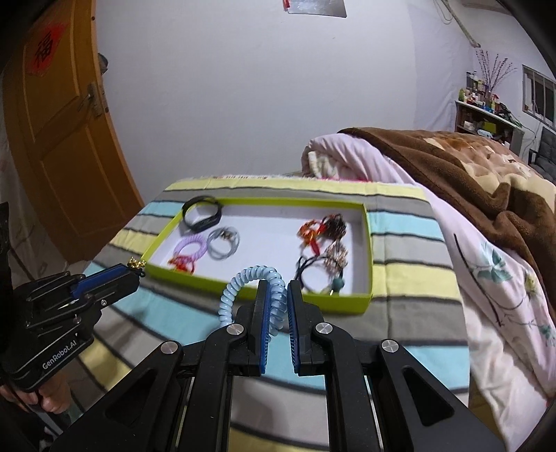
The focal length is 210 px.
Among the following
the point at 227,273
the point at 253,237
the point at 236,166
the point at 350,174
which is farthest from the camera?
the point at 236,166

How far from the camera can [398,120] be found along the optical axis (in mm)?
1299

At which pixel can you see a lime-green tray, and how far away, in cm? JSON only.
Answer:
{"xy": [368, 243], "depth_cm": 22.7}

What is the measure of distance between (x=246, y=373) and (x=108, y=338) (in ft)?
0.823

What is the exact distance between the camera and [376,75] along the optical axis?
105.8 centimetres

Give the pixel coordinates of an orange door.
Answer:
(58,138)

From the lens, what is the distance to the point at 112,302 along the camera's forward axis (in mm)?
121

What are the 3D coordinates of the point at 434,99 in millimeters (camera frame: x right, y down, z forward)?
(1379, -1174, 1202)

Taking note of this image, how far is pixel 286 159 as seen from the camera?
1348 mm

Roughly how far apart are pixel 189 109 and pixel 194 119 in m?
0.070

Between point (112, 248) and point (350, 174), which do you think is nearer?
point (112, 248)

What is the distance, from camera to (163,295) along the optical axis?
23.7 centimetres

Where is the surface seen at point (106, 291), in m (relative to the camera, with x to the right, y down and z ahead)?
(-0.127, 0.044, 0.118)

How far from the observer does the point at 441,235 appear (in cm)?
24.7

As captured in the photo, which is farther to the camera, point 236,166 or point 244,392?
point 236,166

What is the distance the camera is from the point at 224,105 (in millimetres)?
1049

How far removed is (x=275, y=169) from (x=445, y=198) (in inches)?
44.23

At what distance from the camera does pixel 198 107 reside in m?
1.018

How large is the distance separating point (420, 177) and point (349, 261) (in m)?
0.394

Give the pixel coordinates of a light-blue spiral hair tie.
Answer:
(250,282)
